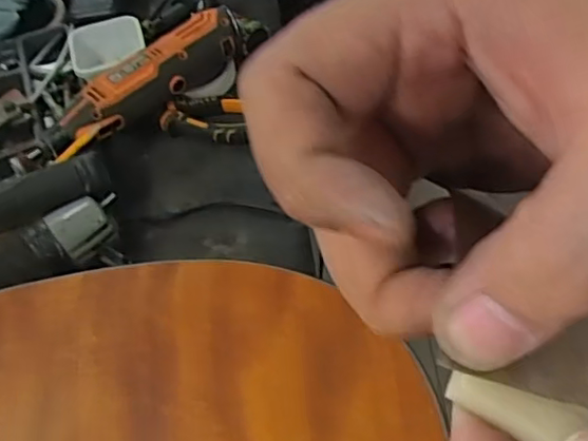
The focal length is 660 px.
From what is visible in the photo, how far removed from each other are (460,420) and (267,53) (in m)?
0.081

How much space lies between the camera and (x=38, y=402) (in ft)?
1.209

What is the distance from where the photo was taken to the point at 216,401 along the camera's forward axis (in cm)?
35.9

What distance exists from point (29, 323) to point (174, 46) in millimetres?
317

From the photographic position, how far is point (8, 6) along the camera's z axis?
0.703m

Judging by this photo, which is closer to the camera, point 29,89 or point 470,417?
point 470,417

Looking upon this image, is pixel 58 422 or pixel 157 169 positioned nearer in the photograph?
pixel 58 422

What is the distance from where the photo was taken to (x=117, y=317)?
395 mm

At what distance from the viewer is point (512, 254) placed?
11.5cm

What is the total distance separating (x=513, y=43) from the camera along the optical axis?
5.05 inches

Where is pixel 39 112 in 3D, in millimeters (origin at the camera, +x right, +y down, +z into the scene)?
(-243, -103, 638)

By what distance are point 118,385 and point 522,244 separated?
0.302 metres

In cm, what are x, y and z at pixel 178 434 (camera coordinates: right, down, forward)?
(-6.0, 11.2, 35.1)

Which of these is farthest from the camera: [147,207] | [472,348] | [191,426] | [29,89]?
[29,89]

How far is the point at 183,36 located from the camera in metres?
0.628

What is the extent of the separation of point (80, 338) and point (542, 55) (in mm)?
329

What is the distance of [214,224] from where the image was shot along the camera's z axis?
579 mm

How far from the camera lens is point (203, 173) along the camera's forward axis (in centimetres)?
61.0

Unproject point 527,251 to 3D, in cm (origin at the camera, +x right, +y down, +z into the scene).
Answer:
(4.0, 0.5, 11.3)

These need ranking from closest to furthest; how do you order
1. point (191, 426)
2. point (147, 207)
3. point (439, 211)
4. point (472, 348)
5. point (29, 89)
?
point (472, 348) < point (439, 211) < point (191, 426) < point (147, 207) < point (29, 89)

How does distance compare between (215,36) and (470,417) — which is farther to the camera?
(215,36)

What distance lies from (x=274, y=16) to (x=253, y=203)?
0.832ft

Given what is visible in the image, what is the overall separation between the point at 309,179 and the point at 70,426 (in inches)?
11.47
